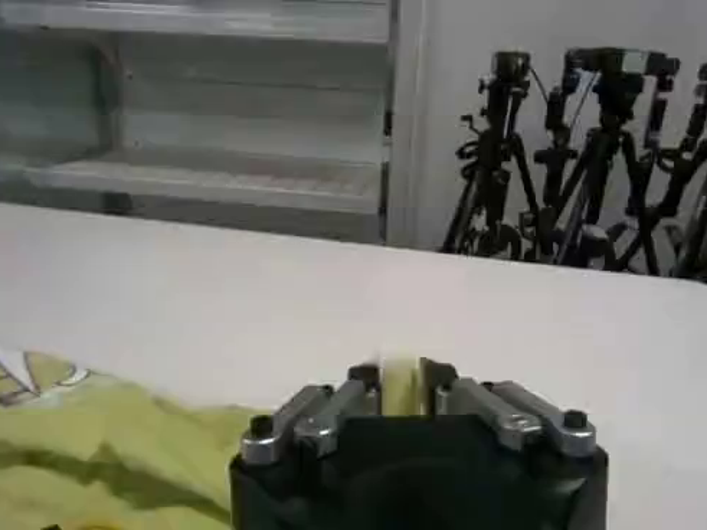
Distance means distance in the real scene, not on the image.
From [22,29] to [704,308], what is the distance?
1528 mm

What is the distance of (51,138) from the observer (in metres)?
1.358

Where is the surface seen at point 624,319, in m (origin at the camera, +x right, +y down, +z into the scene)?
(0.276, 0.055, 0.463)

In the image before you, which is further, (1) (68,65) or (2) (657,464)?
(1) (68,65)

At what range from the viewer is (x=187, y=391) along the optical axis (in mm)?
349

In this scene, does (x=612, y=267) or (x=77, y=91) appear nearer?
(x=612, y=267)

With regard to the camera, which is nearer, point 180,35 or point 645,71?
point 645,71

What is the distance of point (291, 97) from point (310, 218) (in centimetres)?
36.0

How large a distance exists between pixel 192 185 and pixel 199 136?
433mm

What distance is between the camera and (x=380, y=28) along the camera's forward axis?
3.226 feet

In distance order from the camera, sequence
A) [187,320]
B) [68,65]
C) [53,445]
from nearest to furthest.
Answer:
1. [53,445]
2. [187,320]
3. [68,65]

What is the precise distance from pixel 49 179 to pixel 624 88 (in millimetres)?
1387

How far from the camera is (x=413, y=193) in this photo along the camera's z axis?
1.556 m

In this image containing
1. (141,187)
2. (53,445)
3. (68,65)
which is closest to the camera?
(53,445)

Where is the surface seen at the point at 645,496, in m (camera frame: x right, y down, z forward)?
(0.170, 0.135, 0.260)

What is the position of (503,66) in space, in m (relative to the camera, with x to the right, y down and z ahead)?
(0.320, -0.421, 0.999)

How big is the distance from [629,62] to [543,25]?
433 millimetres

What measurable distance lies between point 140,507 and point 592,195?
1179 mm

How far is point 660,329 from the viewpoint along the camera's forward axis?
17.50 inches

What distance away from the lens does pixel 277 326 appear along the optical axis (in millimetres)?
438

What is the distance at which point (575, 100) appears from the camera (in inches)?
51.85

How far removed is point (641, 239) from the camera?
1206 millimetres

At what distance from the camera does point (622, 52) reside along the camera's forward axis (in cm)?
102.0
